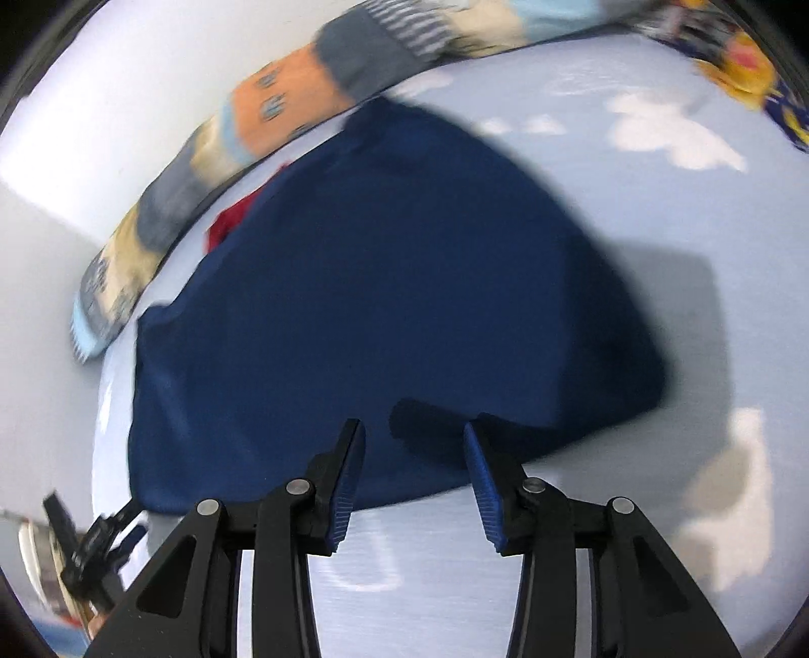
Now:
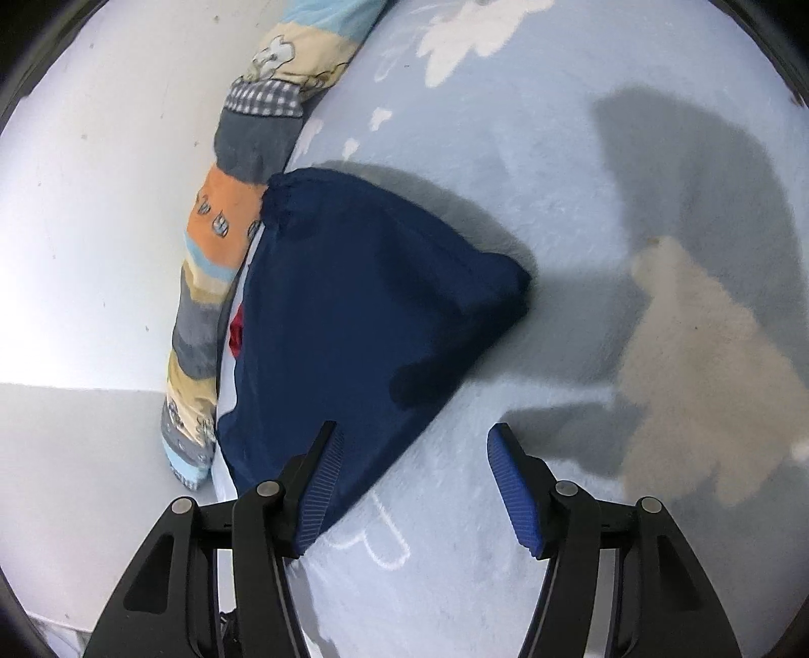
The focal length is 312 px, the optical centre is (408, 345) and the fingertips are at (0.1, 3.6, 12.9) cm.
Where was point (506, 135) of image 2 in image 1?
[684, 246]
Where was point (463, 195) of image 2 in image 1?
[630, 262]
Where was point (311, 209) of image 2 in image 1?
[415, 151]
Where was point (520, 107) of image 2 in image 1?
[699, 232]
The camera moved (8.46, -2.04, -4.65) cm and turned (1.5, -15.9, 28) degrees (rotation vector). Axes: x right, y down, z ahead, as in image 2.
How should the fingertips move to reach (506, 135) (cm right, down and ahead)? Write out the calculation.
In image 1: (684, 246)
Lens distortion: too large to triangulate
Depth by eye ≈ 12.2 cm
Right of the camera ≈ 4.8 cm
Down from the camera ≈ -10.3 cm
From the fingertips = (right, down, depth) − fingertips = (4.8, -10.3, 12.2) − (0.1, 3.6, 12.9) = (4.7, -13.9, -0.7) cm
Between the fingers? no
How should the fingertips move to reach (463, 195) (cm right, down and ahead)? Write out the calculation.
In image 1: (630, 262)
Lens distortion: too large to triangulate
Depth by eye ≈ 14.3 cm
Right of the camera ≈ 2.8 cm
Down from the camera ≈ -7.6 cm
From the fingertips = (right, down, depth) − fingertips = (2.8, -7.6, 14.3) − (0.1, 3.6, 12.9) = (2.7, -11.2, 1.4) cm
Between the fingers? no
